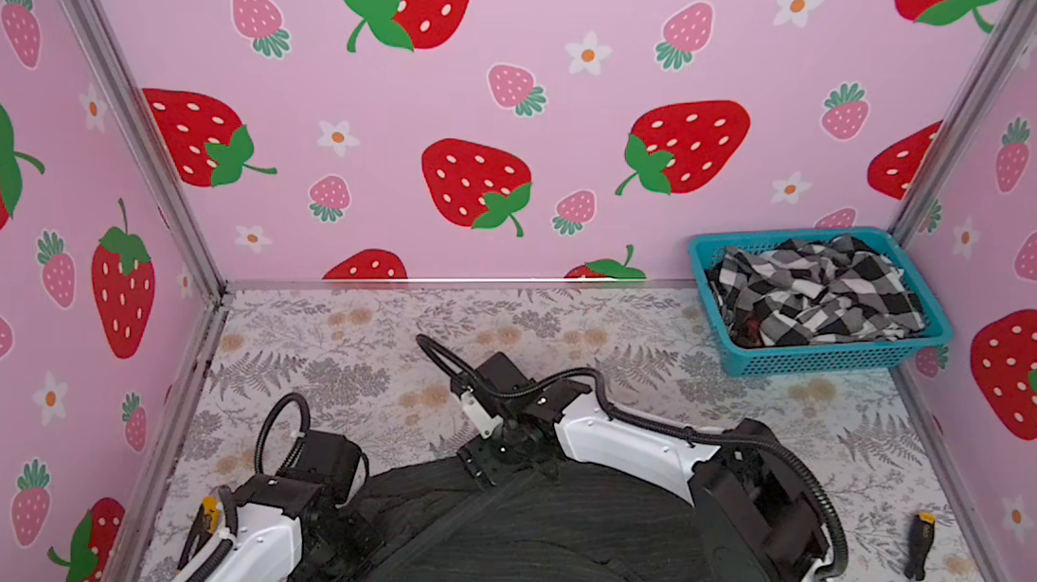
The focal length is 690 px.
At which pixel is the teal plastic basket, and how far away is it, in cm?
(705, 249), 115.8 cm
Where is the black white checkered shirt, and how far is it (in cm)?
(774, 295), 107.9 cm
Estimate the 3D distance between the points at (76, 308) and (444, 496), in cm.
52.6
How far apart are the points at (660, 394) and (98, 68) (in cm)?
91.6
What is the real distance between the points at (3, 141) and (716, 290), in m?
0.963
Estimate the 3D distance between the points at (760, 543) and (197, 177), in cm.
97.6
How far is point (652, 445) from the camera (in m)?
0.633
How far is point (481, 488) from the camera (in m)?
0.910
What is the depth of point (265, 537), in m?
0.564
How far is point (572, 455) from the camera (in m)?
0.721
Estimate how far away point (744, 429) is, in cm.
60.4
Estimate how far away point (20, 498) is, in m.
0.782
